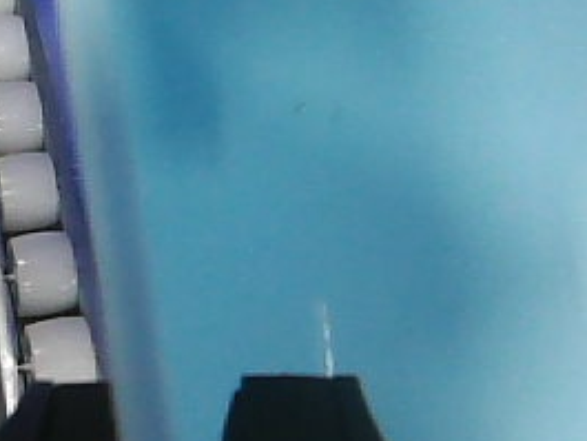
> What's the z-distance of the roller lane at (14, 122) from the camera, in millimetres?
414 millimetres.
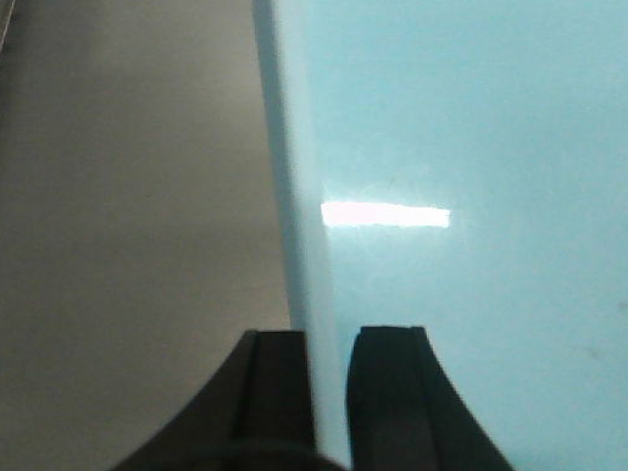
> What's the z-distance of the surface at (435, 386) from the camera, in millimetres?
88 millimetres.
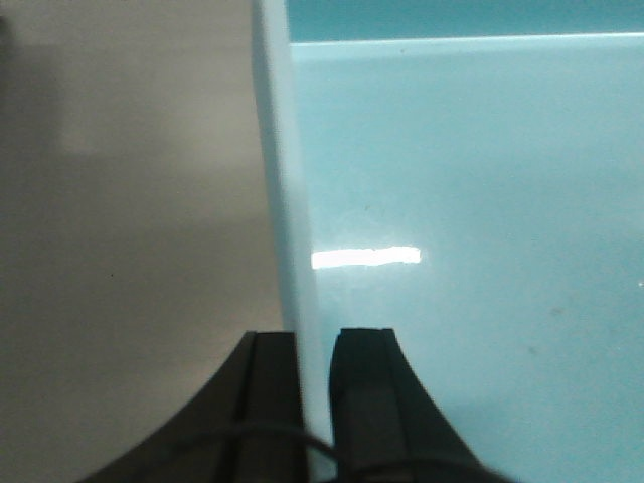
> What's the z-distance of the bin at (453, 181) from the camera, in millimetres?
185 millimetres.
